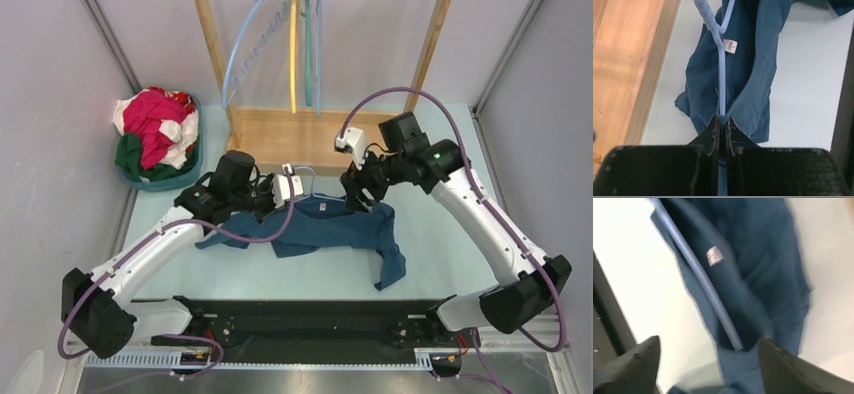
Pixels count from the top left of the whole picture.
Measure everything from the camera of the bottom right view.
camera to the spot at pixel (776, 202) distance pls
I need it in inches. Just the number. 12.7
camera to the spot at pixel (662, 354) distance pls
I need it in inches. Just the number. 15.7
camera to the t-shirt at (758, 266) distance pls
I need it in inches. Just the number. 13.1
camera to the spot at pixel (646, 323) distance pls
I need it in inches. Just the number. 15.7
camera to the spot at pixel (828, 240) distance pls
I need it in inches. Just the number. 14.8
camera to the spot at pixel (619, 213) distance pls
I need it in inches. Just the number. 15.6
